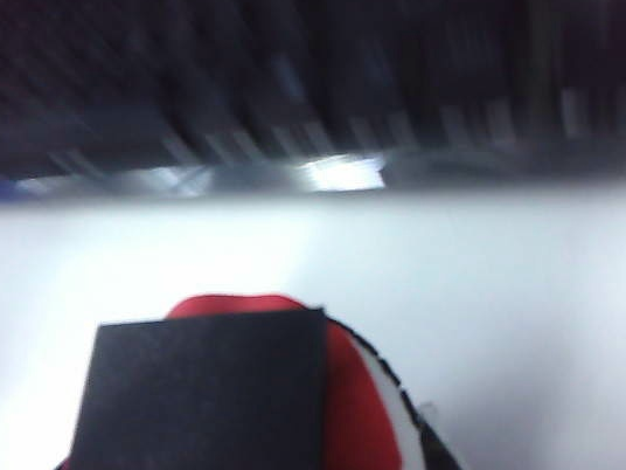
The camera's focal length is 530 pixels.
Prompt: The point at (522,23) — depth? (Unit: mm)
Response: The point at (522,23) sits about 126 mm away.

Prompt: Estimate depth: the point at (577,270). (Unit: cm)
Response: Roughly 13.5 cm.

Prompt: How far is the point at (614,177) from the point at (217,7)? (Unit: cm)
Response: 13.1 cm or so.

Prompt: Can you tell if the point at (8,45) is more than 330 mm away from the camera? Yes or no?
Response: No

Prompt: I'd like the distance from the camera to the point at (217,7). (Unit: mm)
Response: I'd estimate 176 mm.

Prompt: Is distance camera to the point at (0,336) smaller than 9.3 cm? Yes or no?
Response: No

